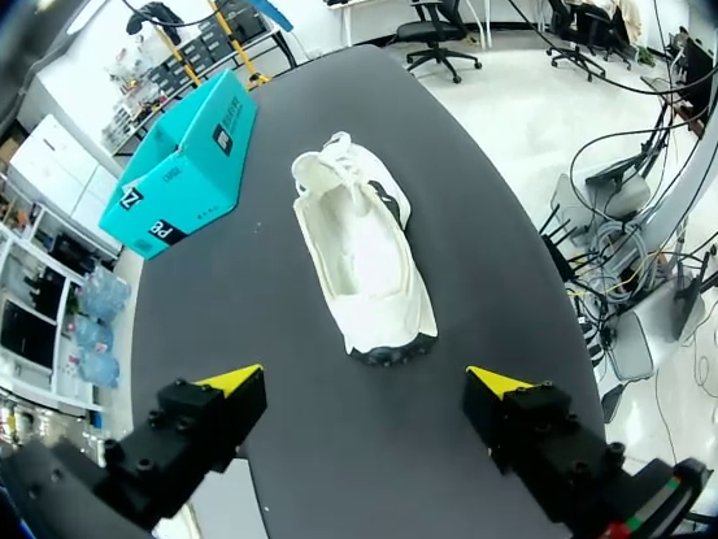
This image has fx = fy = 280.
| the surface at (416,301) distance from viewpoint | 21 centimetres |
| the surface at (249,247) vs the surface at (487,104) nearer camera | The surface at (249,247) |
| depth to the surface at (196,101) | 54 centimetres |
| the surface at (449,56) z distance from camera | 170 centimetres |
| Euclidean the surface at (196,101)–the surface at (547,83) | 244 centimetres |
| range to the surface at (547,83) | 145 centimetres |
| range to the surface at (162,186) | 34 centimetres |
